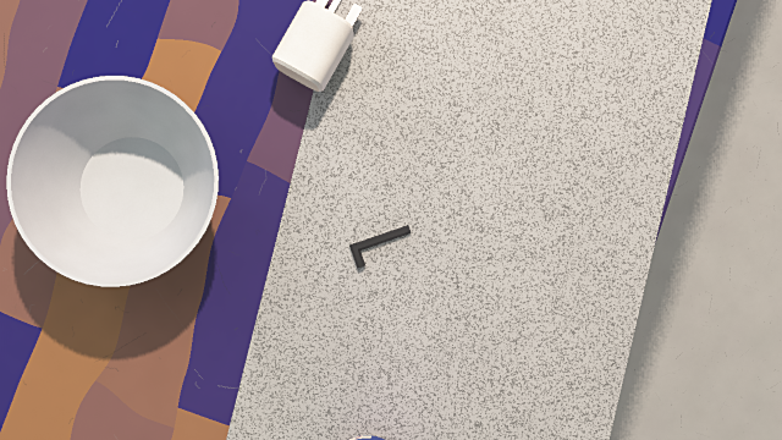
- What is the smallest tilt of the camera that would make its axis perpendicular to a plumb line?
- 87 deg
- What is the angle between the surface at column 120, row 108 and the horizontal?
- 62 deg
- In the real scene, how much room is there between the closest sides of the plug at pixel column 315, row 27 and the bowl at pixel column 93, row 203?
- 6cm
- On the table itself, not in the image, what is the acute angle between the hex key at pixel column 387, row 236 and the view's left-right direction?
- 19 deg
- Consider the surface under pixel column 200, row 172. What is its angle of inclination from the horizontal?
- 63 deg
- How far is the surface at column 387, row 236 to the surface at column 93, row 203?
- 19cm
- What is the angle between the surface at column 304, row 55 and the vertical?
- 90 deg
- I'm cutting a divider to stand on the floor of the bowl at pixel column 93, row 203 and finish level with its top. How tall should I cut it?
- 6cm
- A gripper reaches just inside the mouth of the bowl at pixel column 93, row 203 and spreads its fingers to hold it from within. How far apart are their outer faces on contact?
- 12cm
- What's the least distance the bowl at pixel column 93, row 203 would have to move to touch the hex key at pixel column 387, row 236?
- 10cm
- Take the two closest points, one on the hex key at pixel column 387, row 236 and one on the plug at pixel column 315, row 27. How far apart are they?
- 10cm
